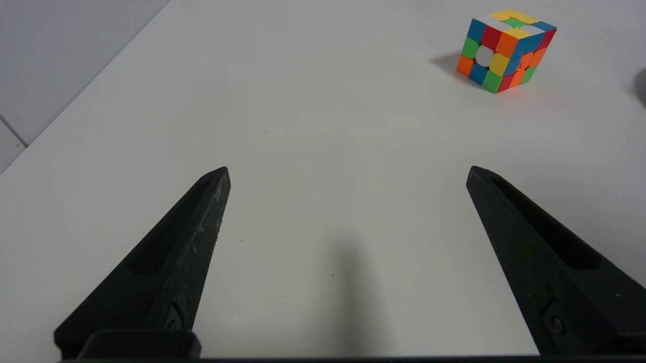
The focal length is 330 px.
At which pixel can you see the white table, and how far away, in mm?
(323,126), 282 mm

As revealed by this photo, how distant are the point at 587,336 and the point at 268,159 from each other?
0.710 ft

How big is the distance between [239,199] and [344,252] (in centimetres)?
8.2

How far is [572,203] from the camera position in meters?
0.226

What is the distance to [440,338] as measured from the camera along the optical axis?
166 mm

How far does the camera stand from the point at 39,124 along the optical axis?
0.270m

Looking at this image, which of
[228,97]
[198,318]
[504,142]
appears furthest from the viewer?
[228,97]

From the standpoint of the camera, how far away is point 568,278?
0.234ft

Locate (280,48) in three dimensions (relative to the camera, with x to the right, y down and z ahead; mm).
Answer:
(-46, -153, 381)

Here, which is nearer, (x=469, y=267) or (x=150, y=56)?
(x=469, y=267)

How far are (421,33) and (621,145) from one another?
249 millimetres

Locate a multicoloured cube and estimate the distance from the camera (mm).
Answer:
(506,50), 292 mm

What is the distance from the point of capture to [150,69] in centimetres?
34.6

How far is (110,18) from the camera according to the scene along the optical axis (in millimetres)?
354

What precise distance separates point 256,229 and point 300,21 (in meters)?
0.336

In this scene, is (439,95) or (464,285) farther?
(439,95)

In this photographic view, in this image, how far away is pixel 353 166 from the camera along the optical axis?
9.80 inches

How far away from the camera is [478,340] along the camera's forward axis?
165 mm

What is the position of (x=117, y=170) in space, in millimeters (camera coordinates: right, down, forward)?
(-153, -6, 245)
